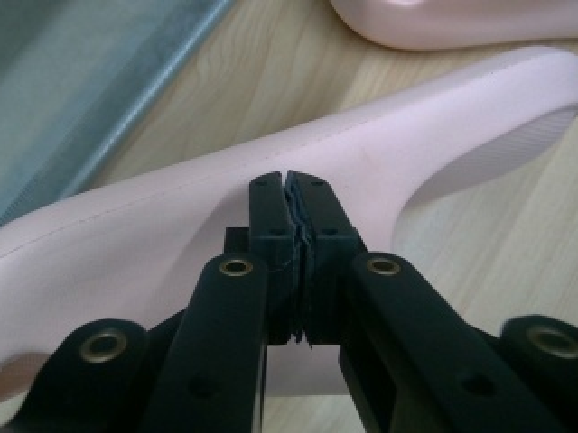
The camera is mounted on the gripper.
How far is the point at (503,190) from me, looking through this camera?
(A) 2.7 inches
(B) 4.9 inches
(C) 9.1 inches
C
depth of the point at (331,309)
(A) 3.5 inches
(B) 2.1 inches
A
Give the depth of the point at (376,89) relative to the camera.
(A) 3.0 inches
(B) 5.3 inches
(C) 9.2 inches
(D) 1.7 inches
C
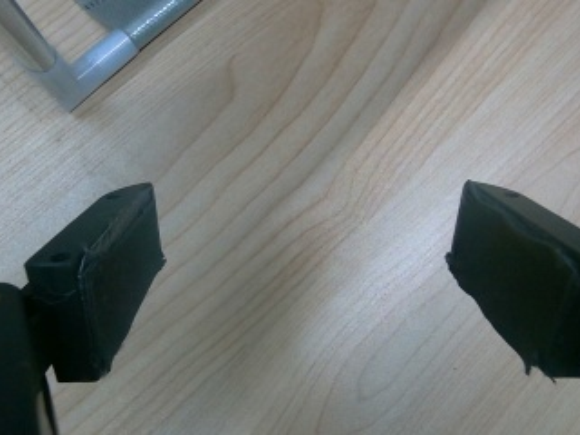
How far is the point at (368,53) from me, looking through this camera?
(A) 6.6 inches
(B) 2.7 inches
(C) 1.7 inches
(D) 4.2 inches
A
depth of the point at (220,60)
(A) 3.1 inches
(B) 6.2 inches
B
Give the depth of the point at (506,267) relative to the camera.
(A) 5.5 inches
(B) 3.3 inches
B
